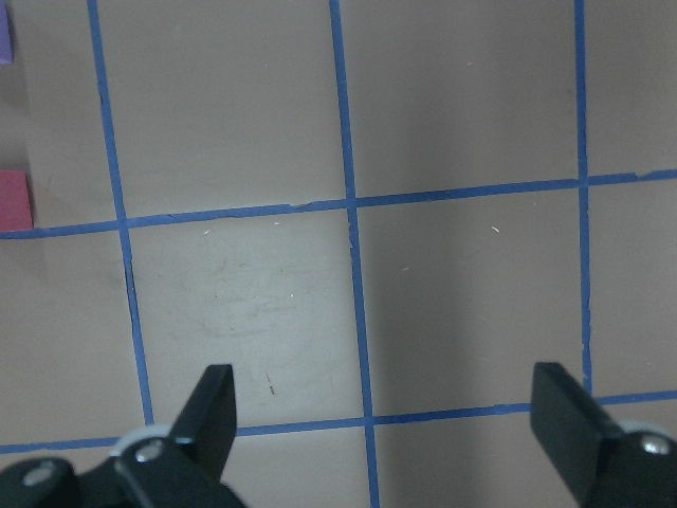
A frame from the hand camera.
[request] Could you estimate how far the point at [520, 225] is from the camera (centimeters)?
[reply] 51.6
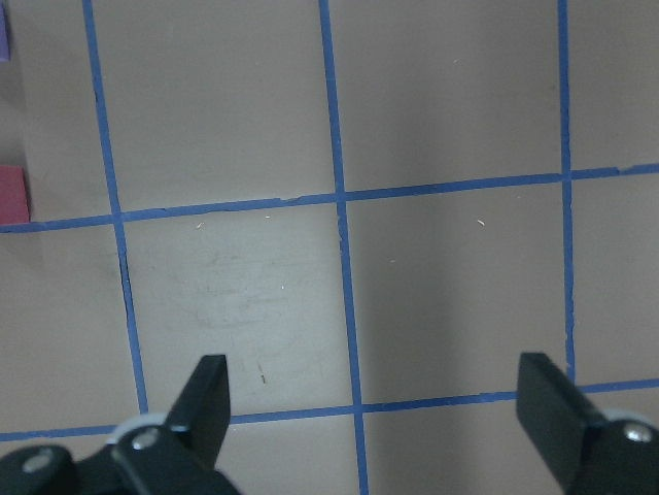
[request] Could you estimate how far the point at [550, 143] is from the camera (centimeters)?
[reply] 50.6
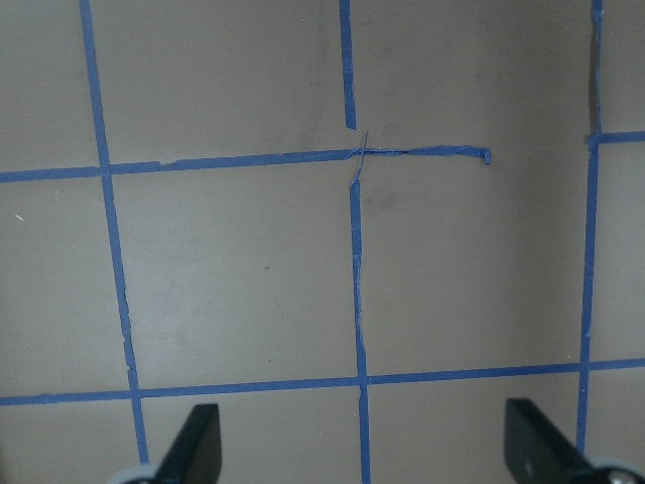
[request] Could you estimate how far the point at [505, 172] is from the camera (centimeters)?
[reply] 47.0
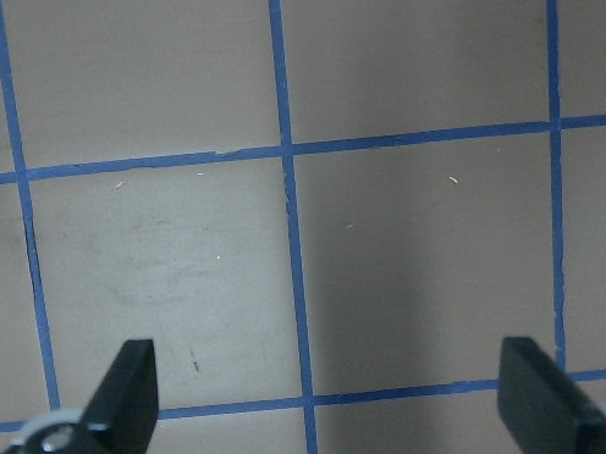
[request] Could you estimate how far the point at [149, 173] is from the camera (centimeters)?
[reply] 50.9
